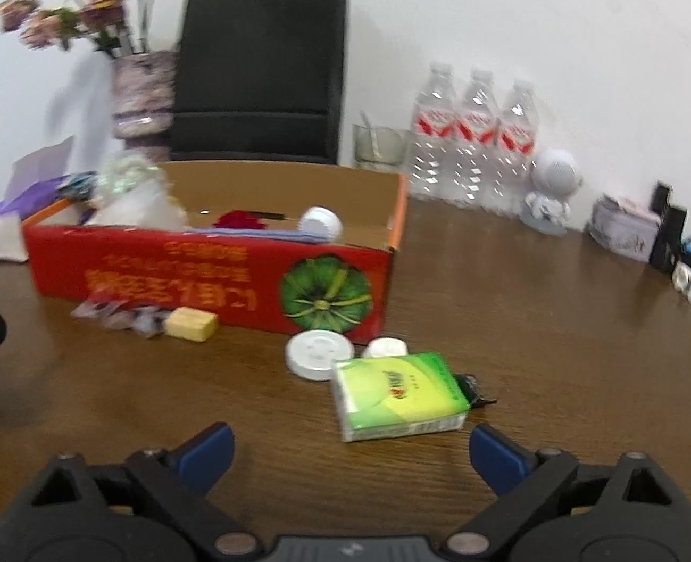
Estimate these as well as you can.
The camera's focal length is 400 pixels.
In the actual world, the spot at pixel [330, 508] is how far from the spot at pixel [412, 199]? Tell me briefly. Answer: My estimate is 51.9 centimetres.
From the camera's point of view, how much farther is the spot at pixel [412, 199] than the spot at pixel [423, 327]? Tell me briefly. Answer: I'd say 31.6 centimetres.
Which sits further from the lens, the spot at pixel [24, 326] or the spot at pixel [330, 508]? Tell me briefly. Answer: It would be the spot at pixel [24, 326].
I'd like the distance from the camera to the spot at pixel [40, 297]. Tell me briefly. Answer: The spot at pixel [40, 297] sits about 29.4 centimetres away.
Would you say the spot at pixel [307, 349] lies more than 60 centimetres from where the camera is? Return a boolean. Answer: False
